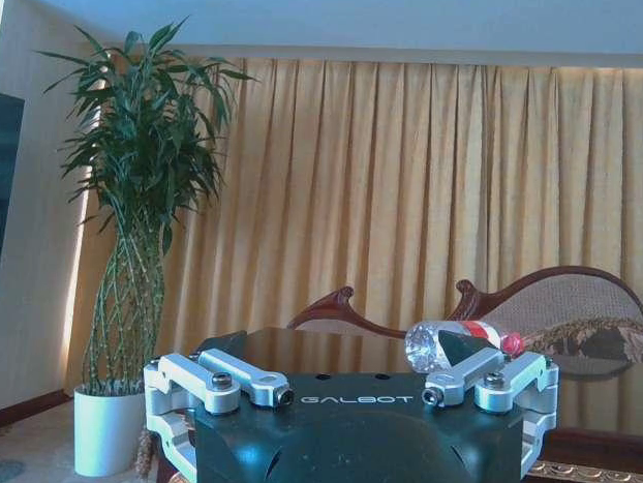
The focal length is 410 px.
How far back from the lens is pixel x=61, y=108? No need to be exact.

about 8 feet

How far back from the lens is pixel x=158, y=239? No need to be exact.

about 7 feet

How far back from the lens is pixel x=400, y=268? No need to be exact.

about 8 feet

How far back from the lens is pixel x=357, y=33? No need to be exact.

about 7 feet

